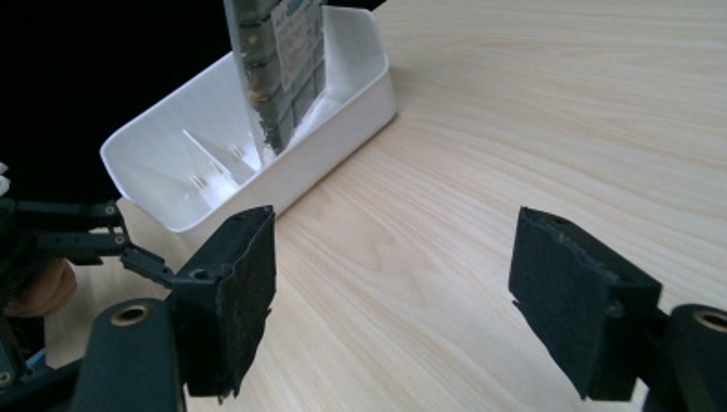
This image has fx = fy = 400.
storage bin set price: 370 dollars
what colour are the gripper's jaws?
the gripper's jaws are black.
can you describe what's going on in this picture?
two gripper jaws are open over a pale wood-grain tabletop with nothing between them. behind them there's a white container with a greyish, see-through compartmented item standing up in it. the area past the table's edge on the left is very dark.
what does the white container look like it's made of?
it looks like it's made of plastic.
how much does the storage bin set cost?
the storage bin set costs 370 dollars.
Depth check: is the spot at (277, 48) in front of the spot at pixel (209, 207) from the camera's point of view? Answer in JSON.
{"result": true}
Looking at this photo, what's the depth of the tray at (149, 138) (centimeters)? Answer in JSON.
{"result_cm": 36.4}
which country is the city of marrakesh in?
morocco
